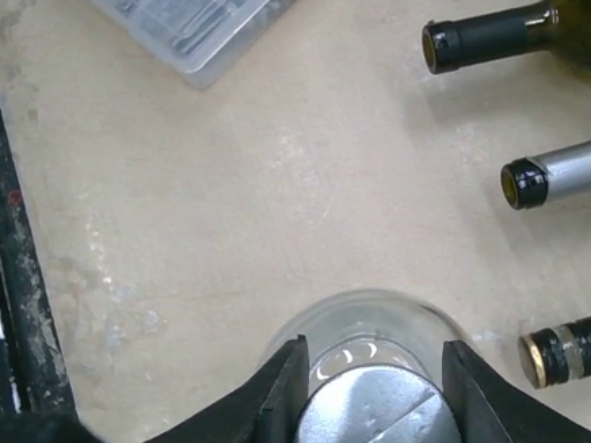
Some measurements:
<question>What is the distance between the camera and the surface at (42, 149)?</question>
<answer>Around 15.7 in.</answer>
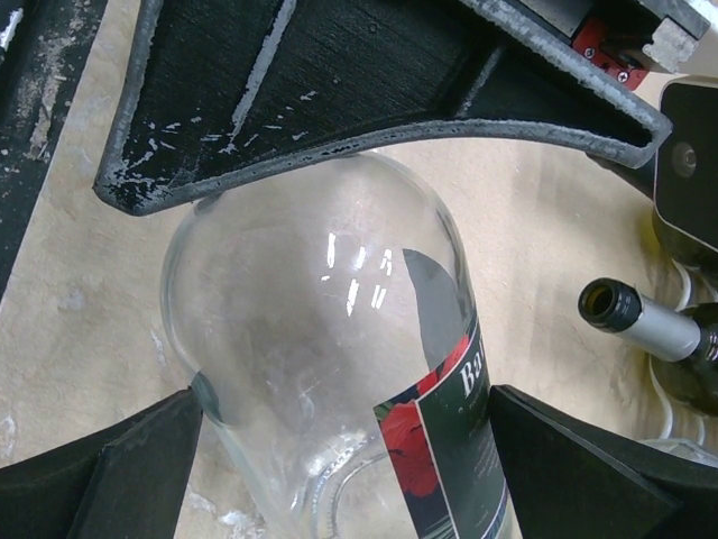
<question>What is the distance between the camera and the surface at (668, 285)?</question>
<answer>Around 14.3 in.</answer>
